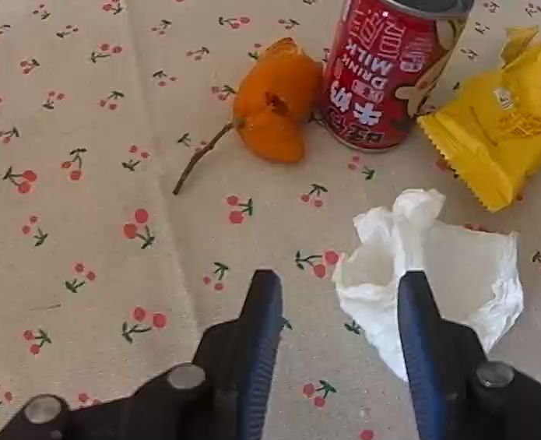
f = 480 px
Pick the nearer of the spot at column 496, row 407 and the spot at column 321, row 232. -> spot at column 496, row 407
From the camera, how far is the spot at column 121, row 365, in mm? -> 173
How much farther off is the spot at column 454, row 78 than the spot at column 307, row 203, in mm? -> 38
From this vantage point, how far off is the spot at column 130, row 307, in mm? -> 184
